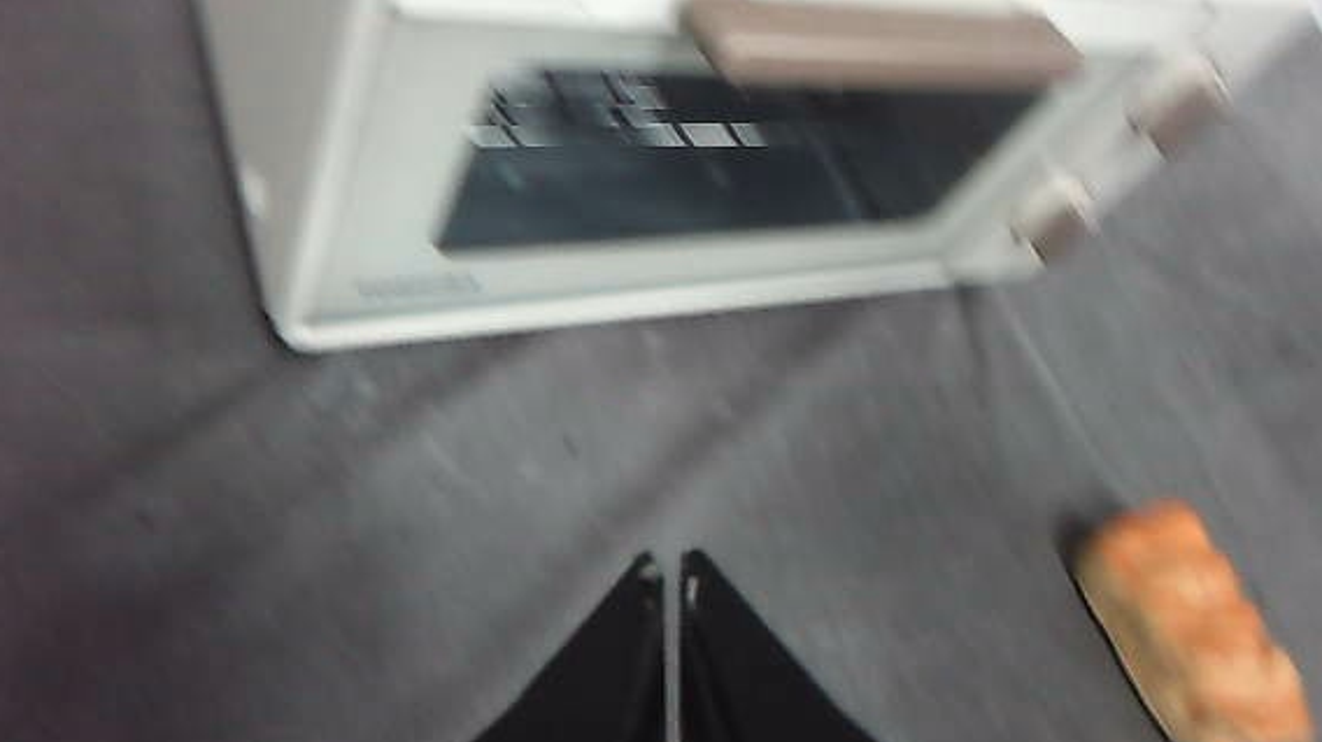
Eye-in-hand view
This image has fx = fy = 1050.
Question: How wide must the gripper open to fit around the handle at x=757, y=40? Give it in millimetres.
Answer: Something like 23 millimetres.

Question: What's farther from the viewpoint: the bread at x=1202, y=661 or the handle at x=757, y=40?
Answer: That would be the bread.

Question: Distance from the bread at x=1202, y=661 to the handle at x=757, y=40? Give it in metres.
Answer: My estimate is 0.312 metres.

